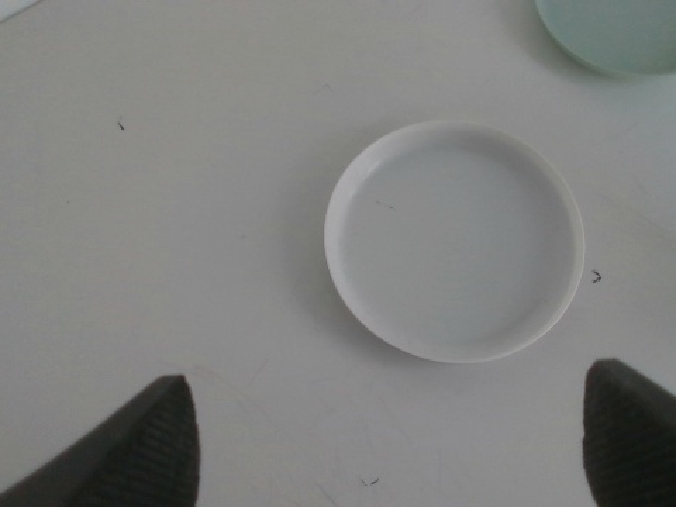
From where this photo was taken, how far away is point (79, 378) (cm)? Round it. ~45 cm
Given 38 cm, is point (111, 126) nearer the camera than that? no
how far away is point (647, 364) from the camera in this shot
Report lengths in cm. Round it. ~43 cm
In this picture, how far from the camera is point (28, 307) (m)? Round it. ~0.46 m
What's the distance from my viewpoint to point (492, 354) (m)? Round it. ~0.42 m
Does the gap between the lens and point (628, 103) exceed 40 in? no
